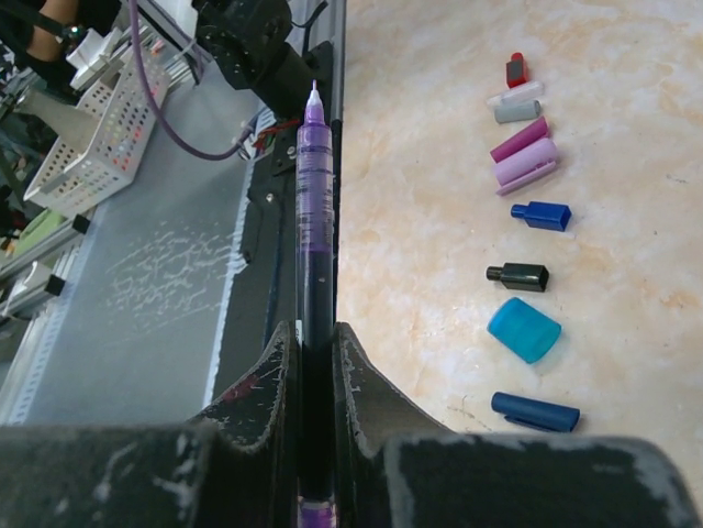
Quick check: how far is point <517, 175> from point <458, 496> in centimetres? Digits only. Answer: 30.5
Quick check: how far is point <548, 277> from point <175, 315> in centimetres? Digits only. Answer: 36.3
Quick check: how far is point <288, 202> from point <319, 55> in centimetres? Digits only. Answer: 22.2
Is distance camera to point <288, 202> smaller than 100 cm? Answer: yes
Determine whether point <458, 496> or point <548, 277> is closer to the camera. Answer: point <458, 496>
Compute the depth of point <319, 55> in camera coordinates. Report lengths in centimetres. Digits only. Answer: 57.3
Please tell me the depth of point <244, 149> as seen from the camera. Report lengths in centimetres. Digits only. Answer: 57.5
